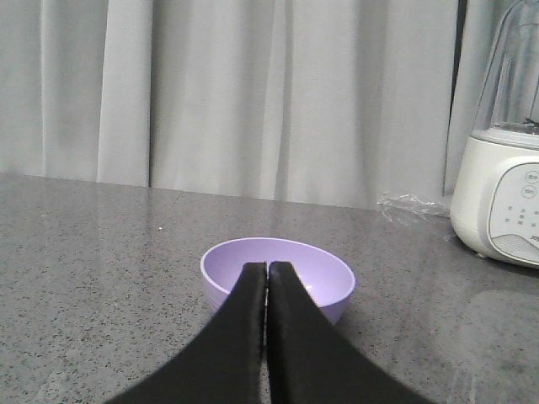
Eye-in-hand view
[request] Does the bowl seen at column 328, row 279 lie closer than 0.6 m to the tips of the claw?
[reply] Yes.
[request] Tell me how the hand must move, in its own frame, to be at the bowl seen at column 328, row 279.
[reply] Right 0.059 m; down 0.151 m; forward 0.235 m.
